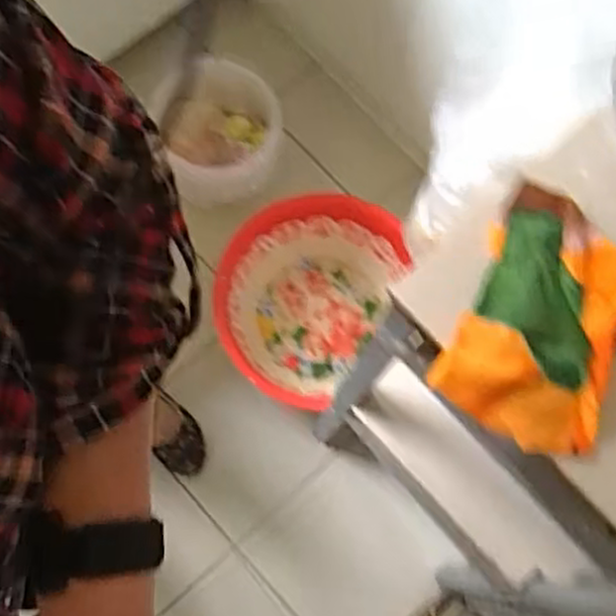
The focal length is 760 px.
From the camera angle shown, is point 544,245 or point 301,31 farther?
point 301,31

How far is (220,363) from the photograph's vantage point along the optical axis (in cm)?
129.7

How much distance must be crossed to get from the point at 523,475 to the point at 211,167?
0.821 meters

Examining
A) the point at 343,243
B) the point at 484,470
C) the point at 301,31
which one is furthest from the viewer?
the point at 301,31

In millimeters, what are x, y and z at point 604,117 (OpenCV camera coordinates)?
(267, -171, 707)

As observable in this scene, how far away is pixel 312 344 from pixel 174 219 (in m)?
1.015

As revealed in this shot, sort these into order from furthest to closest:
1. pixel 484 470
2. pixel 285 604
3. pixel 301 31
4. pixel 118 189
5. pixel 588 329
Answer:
pixel 301 31, pixel 285 604, pixel 484 470, pixel 588 329, pixel 118 189

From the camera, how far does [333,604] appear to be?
1.250 meters

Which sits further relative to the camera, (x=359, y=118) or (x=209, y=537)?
(x=359, y=118)

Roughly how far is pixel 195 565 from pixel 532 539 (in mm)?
591

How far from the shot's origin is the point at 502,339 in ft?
1.799

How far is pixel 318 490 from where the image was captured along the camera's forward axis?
1.306m

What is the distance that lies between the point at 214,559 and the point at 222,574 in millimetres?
30

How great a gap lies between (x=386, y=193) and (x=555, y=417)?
1.149 metres

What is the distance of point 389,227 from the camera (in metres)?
1.350

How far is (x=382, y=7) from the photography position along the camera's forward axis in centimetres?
140.8

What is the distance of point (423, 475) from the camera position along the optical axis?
942 millimetres

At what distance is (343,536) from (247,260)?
1.708 ft

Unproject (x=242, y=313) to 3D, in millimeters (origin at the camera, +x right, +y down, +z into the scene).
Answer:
(-122, 11, 1401)

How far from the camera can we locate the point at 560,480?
0.610 meters

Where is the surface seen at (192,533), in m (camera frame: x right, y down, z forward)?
(-0.198, 0.386, 1.270)

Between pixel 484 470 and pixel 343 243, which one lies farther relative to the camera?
pixel 343 243

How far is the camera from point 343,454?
1325mm
